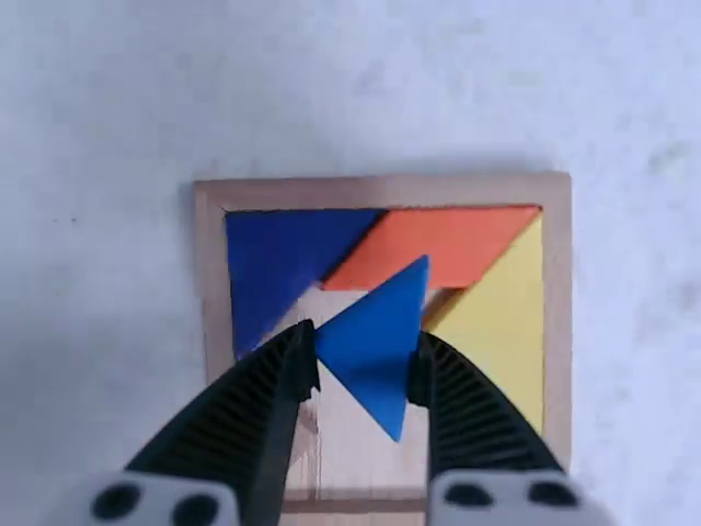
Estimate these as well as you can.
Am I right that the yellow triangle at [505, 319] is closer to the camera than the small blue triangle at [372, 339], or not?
No.
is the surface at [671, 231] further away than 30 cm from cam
No.
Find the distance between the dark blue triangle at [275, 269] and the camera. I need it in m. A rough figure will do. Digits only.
0.16
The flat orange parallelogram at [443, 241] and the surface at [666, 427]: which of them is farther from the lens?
surface at [666, 427]
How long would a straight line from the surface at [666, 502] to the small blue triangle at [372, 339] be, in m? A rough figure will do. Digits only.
0.15
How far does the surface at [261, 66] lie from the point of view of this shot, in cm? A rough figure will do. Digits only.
15
